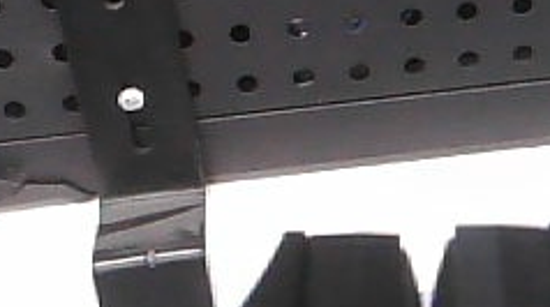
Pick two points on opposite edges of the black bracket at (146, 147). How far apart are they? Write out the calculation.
Real size ≈ 3.0 cm
Edge pixels: (92, 156), (199, 139)
Size in pixels = sqrt((199 - 92)^2 + (156 - 139)^2) = 108 px
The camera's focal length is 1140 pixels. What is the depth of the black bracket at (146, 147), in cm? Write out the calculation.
Distance from the camera = focal length * real size / size in pixels = 1140 * 3.0 / 108 = 31.7 cm
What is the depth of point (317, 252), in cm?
10.5
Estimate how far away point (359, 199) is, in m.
0.331
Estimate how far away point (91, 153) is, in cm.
32.1
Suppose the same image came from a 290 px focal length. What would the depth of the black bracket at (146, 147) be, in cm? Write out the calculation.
Distance from the camera = focal length * real size / size in pixels = 290 * 3.0 / 108 = 8.1 cm
